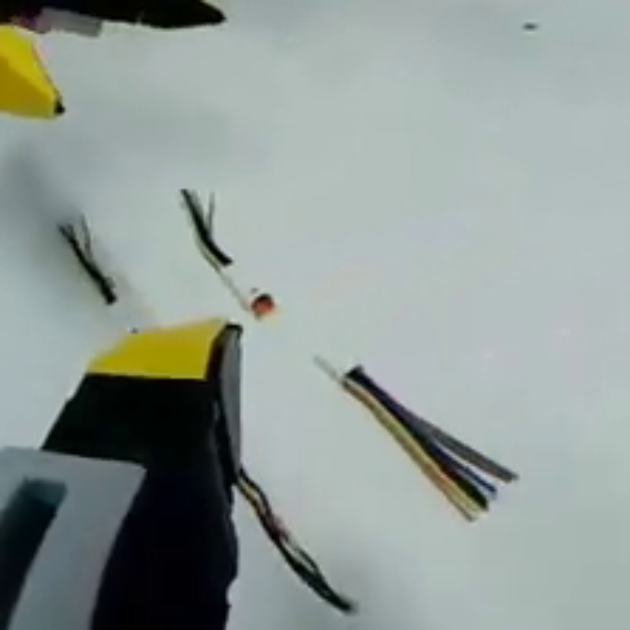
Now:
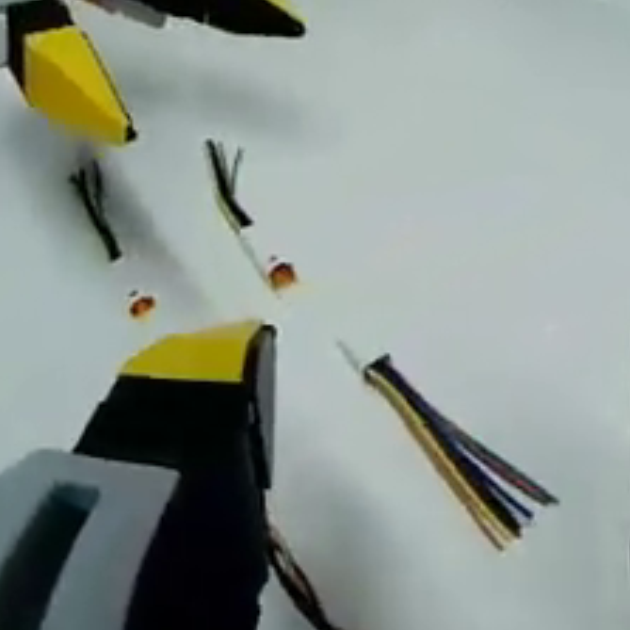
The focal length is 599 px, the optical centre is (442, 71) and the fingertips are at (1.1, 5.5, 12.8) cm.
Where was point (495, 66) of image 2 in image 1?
[438, 98]
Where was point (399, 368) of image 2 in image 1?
[371, 375]
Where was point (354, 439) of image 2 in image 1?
[336, 440]
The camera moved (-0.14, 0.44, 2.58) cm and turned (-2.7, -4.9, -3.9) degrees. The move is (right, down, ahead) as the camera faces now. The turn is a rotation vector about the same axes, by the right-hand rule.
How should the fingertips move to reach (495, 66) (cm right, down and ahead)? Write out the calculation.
In image 1: (438, 98)
Lens distortion: small
With the camera's turn undone = (438, 98) rotated by (2.7, 4.9, 3.9) degrees = (488, 71)
Disparity in x = 488 - 495 = -7 px, too small to triangulate
Estimated depth ≈ 33.0 cm
Right of the camera = (x - centre x) * depth / focal length = (495 - 442) * 33.0 / 599 = 2.9 cm
Down from the camera = (y - centre y) * depth / focal length = (66 - 71) * 33.0 / 599 = -0.3 cm
Offset = (right, down, depth) - fingertips = (2.9, -0.3, 33.0) - (1.1, 5.5, 12.8) = (1.8, -5.8, 20.2) cm
Would closing now pinch that exact spot? no
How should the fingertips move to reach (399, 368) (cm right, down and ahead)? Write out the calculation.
In image 1: (371, 375)
Lens distortion: too large to triangulate
Estimated depth ≈ 16.7 cm
Right of the camera ≈ -1.3 cm
Down from the camera ≈ 9.1 cm
Offset = (right, down, depth) - fingertips = (-1.3, 9.1, 16.7) - (1.1, 5.5, 12.8) = (-2.4, 3.6, 3.9) cm
Would closing now pinch that exact spot? no
